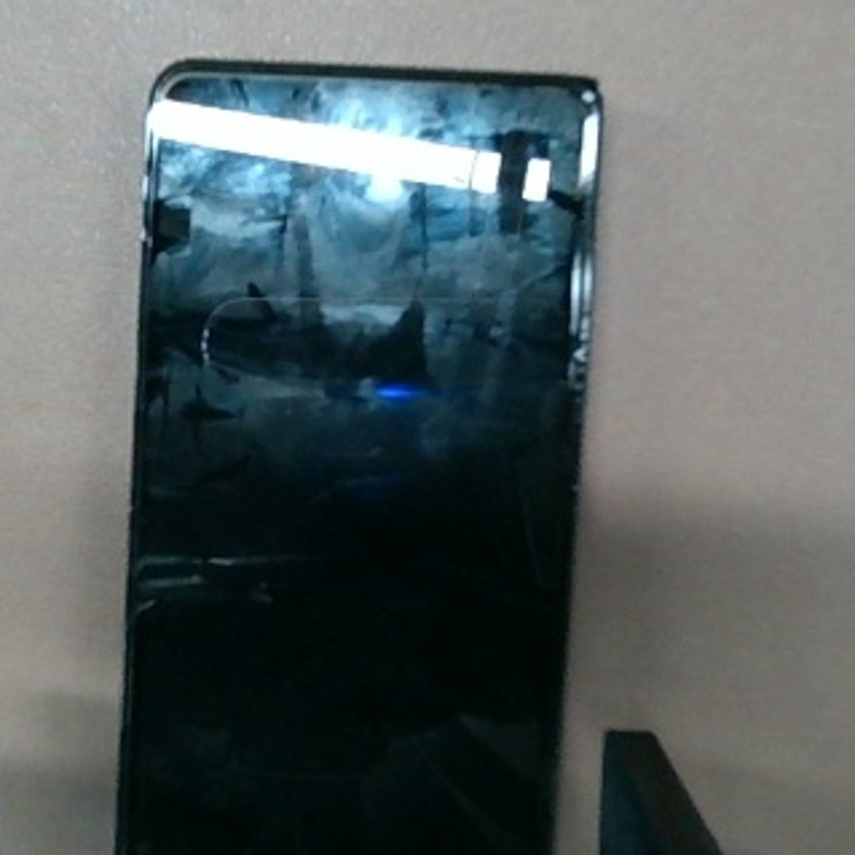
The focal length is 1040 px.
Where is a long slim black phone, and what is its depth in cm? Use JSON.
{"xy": [371, 266], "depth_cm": 16.4}
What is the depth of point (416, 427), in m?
0.165
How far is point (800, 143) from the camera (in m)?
0.170
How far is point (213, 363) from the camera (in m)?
0.167
